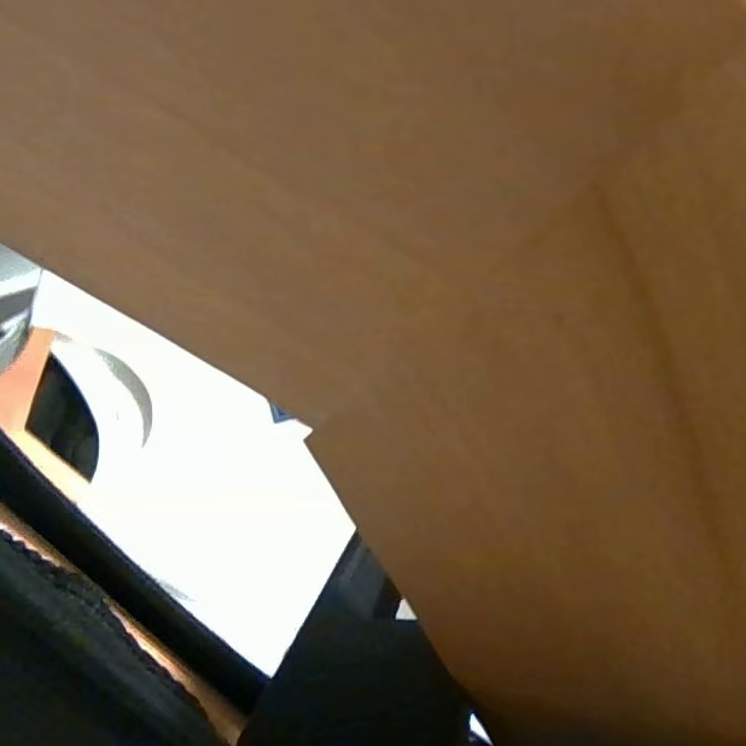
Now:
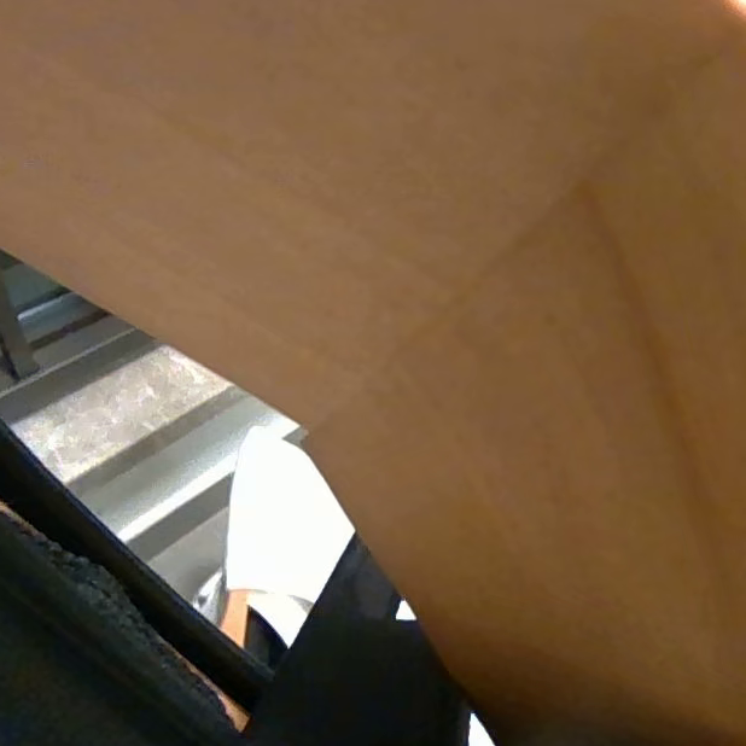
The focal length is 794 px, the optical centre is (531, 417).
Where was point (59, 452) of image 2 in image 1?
out of view
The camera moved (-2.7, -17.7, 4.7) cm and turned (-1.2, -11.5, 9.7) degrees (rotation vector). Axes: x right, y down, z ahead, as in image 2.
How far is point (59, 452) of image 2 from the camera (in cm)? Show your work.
Same point in image 1: out of view, so can't triangulate
Estimated depth ≈ 82.5 cm
